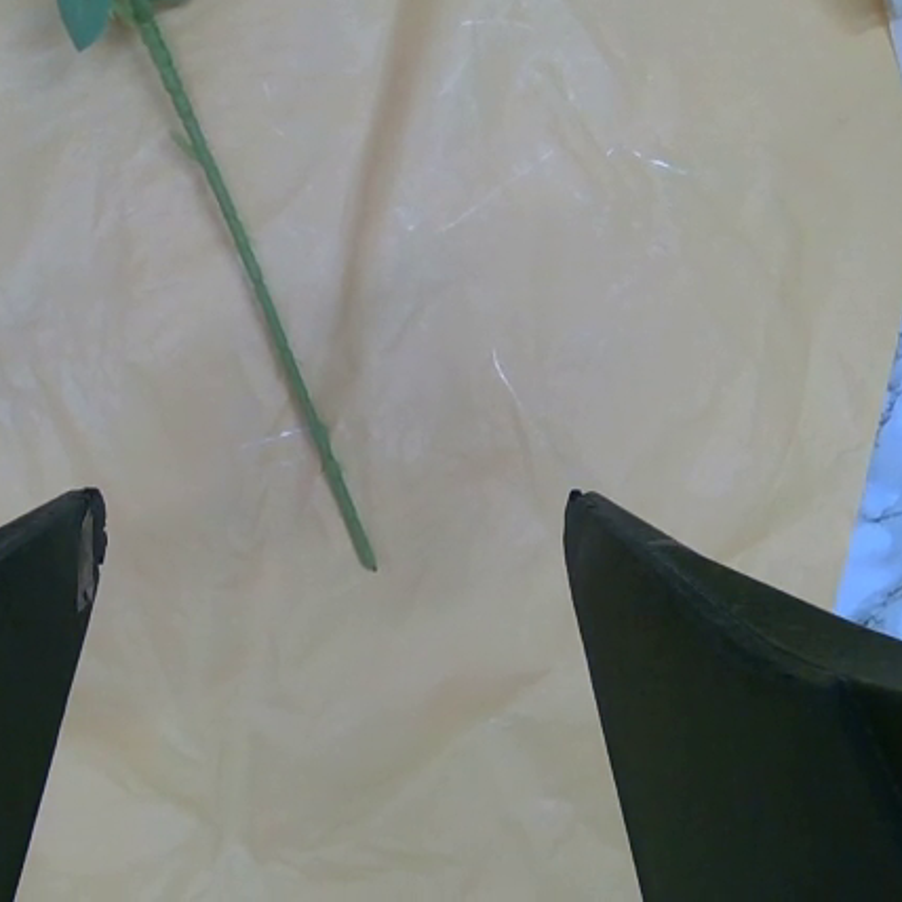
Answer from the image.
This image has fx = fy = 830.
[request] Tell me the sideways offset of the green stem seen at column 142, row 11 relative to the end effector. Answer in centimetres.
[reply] From here, 7.4 cm left.
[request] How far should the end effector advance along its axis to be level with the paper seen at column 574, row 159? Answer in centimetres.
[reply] 21.1 cm more.
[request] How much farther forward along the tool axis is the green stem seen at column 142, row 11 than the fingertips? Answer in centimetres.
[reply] 21.8 cm from the fingertips.
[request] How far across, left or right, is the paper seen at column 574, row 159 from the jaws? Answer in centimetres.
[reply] That's 9.2 cm right.
